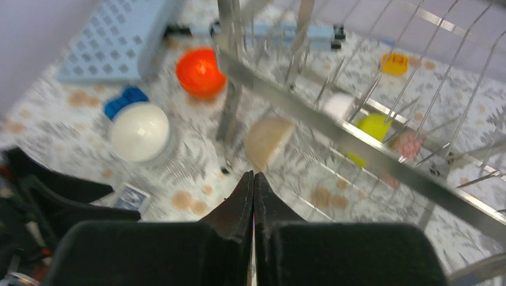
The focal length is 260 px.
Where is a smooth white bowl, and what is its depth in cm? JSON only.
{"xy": [139, 131], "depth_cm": 53.4}
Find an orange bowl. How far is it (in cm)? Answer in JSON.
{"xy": [201, 78], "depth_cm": 57.9}
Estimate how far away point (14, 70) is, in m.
0.60
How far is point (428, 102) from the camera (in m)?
0.63
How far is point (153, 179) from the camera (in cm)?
54.6
